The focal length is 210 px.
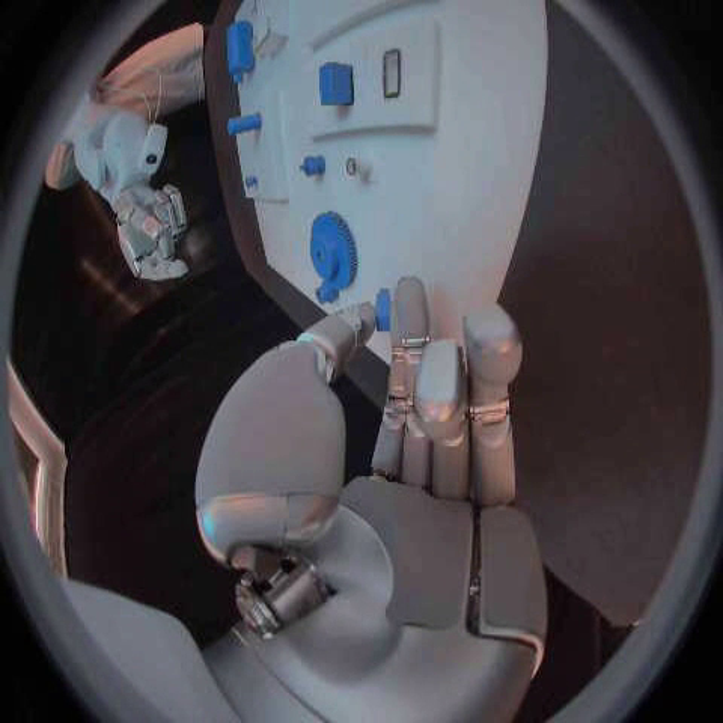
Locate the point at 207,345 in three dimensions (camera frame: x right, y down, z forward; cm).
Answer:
(-73.9, -6.3, 78.8)

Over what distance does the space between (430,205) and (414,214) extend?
0.044 feet

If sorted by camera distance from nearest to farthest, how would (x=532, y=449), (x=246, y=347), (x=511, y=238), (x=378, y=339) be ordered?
(x=511, y=238)
(x=532, y=449)
(x=378, y=339)
(x=246, y=347)

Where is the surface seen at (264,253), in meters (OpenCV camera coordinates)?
(-0.203, -0.174, 0.360)

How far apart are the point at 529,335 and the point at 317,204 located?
0.696 ft

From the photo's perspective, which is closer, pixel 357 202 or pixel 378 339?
pixel 357 202

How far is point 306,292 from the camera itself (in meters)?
0.298

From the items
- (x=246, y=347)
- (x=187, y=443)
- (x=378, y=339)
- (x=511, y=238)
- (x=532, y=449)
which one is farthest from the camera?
(x=246, y=347)

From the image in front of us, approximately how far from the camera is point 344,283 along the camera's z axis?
0.676ft

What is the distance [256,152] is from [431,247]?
261mm

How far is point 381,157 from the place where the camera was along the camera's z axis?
0.116 metres

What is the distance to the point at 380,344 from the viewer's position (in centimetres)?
22.9

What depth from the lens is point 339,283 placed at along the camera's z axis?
0.686ft

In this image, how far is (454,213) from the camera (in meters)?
0.107

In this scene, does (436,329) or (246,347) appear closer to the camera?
(436,329)

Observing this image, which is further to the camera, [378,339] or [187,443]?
[187,443]

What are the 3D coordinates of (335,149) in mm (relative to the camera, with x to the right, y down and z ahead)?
(-26, -142, 135)

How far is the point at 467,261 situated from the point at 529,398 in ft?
0.322

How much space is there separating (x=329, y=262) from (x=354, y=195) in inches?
2.37

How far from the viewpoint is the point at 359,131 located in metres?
0.113

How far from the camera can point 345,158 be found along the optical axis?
0.449 feet

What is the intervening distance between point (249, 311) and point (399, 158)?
100.3cm

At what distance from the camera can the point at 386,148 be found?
0.110m
